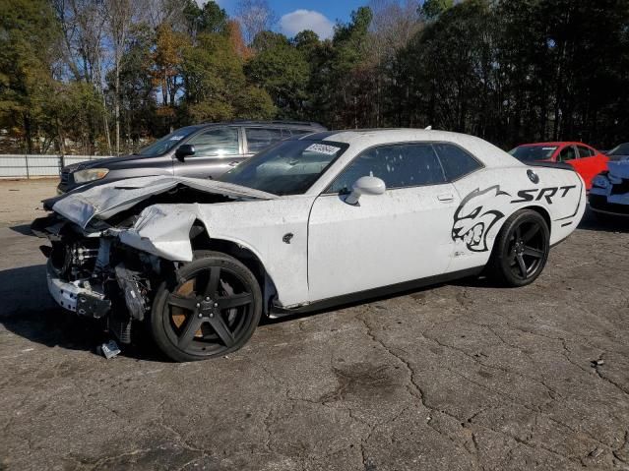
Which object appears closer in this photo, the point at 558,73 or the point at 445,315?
the point at 445,315

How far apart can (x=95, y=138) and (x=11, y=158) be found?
1607 centimetres

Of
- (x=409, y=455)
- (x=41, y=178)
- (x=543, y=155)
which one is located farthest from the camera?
(x=41, y=178)

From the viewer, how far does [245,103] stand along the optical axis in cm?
3950

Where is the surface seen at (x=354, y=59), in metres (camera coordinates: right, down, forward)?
(3.81, -16.64, 45.52)

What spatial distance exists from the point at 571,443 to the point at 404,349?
1.20m

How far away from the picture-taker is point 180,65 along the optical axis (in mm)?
41596

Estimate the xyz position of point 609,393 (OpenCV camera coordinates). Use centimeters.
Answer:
(162, 87, 264)

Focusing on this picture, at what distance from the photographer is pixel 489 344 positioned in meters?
3.31

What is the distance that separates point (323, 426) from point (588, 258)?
4.78 m

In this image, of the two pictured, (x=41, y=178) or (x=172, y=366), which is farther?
(x=41, y=178)

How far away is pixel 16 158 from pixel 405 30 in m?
32.8

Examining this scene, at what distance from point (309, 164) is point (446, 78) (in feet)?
118

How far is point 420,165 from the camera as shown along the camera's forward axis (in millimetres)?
3935

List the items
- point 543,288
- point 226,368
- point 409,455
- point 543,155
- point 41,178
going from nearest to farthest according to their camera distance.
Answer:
point 409,455 → point 226,368 → point 543,288 → point 543,155 → point 41,178

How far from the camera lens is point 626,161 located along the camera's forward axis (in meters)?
7.47

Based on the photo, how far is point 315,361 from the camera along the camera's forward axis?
3069mm

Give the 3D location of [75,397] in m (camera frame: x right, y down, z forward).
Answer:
(-1.31, 0.89, 2.64)

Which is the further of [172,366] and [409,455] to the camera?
[172,366]

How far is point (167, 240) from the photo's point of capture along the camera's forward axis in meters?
2.69

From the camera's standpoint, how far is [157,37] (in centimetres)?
4078

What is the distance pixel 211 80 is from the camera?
3866 centimetres

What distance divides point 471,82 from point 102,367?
120 feet
